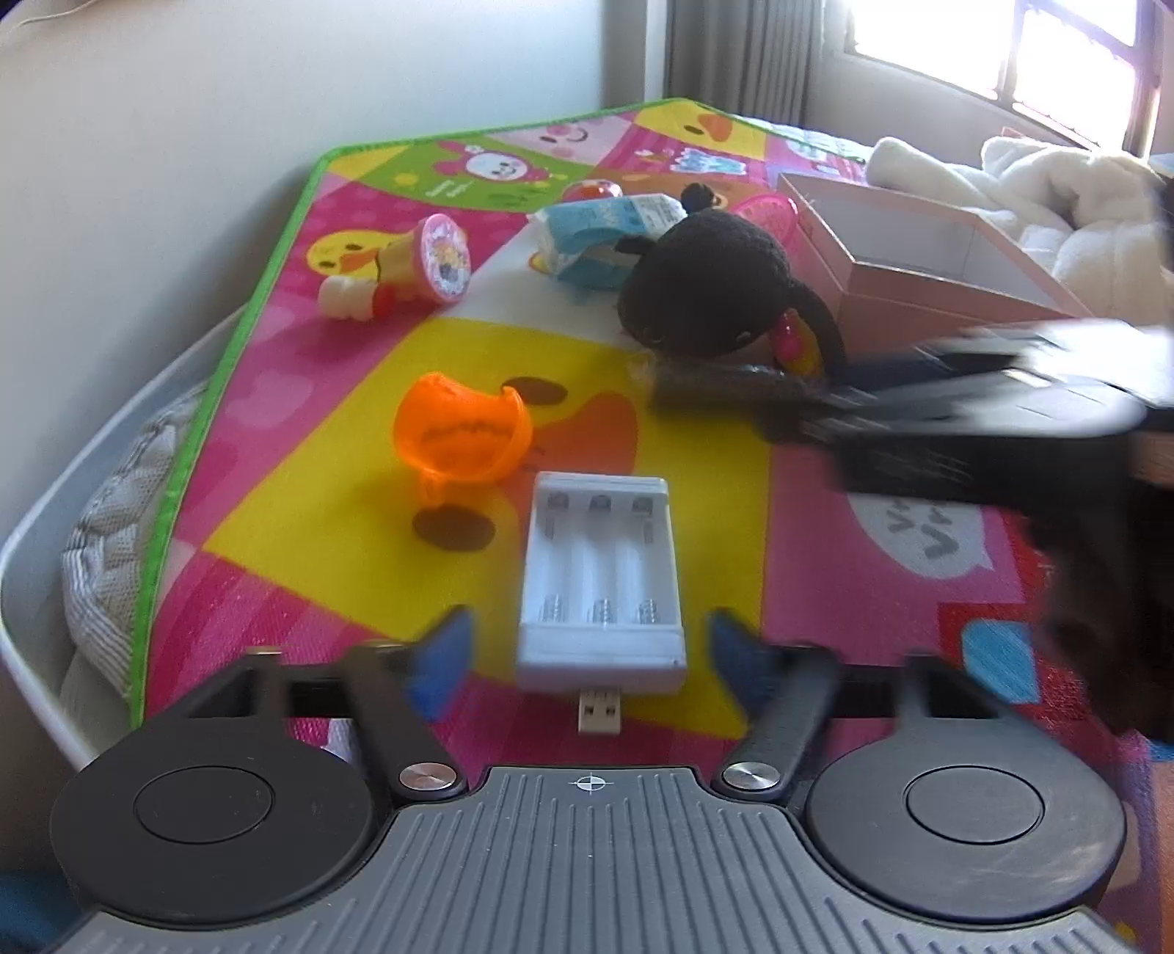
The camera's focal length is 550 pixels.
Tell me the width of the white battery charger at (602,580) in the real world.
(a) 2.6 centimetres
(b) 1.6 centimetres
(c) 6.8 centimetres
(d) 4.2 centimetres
(d) 4.2 centimetres
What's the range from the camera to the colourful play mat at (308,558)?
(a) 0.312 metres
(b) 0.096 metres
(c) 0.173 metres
(c) 0.173 metres
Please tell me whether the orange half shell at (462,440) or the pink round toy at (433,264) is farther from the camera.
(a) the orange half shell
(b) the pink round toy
(b) the pink round toy
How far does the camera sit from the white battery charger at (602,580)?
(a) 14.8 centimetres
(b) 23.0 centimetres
(a) 14.8 centimetres
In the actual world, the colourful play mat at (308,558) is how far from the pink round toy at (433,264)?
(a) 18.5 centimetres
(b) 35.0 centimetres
(a) 18.5 centimetres
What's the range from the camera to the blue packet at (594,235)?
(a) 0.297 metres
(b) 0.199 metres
(a) 0.297 metres
